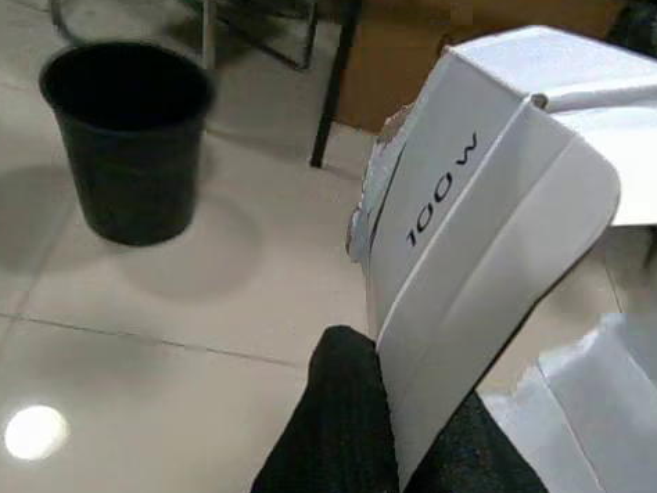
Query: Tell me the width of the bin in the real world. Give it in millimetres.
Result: 226
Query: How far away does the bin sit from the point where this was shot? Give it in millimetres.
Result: 799
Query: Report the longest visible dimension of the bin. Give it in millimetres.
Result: 322
